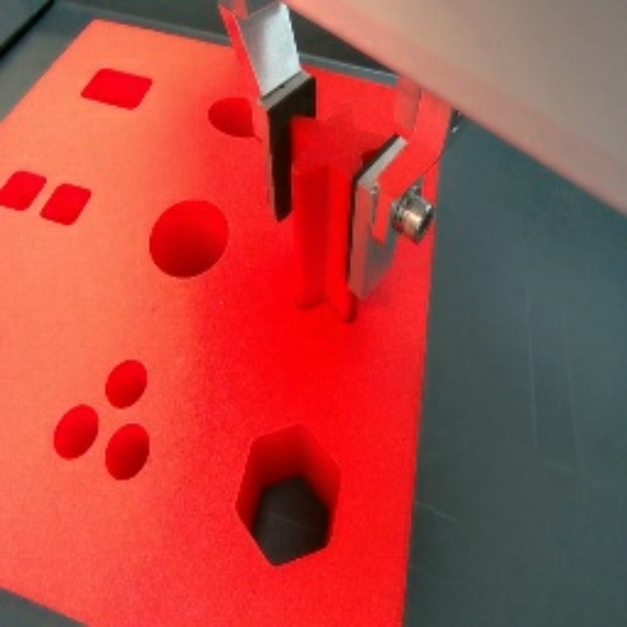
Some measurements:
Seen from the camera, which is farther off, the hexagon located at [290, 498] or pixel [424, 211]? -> The hexagon located at [290, 498]
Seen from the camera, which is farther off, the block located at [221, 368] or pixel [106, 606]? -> The block located at [221, 368]
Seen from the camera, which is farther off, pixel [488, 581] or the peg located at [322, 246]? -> Pixel [488, 581]
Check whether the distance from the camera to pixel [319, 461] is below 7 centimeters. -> No
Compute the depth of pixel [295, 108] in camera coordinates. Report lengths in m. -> 0.132 meters
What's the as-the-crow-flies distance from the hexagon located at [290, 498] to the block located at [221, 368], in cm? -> 5.7 centimeters
